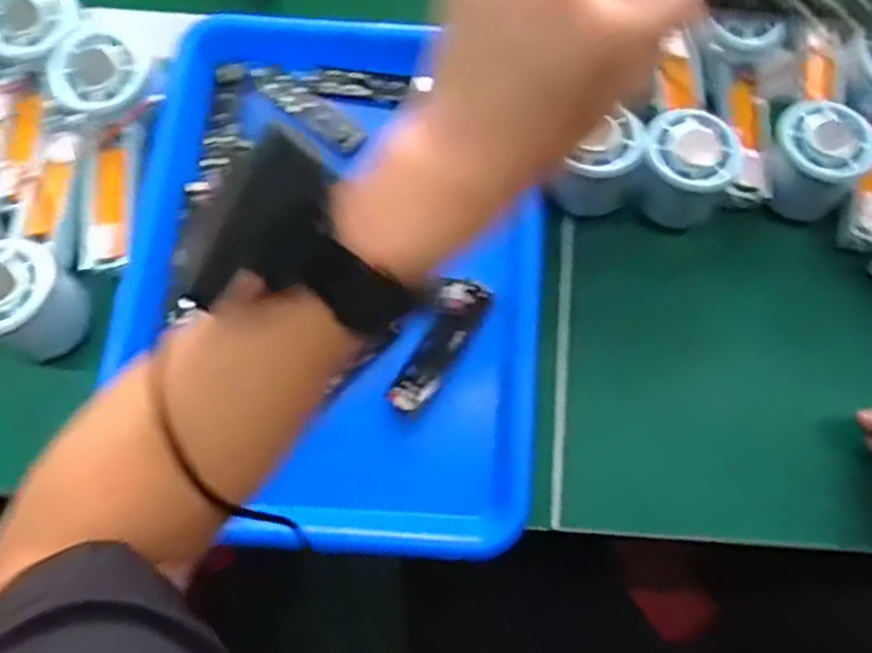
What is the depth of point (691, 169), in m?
0.444
